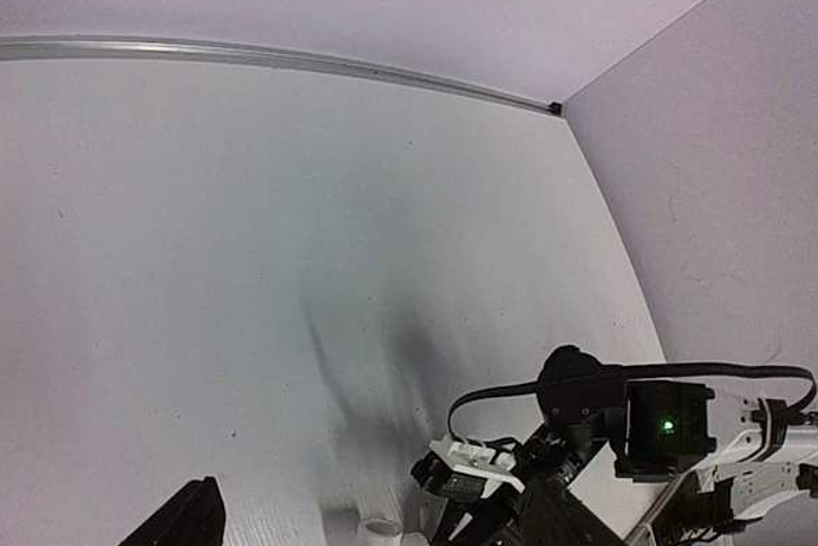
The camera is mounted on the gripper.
The white fitting located at x=379, y=536: how far in front of the fingers, along the direction the hand points? In centimeters, please.
Answer:
13.6 cm more.
How big a vertical shift, in the end effector's frame, aims the gripper at the white fitting located at x=379, y=536? In centimeters, please.
Answer:
23.6 cm down in the tool frame.
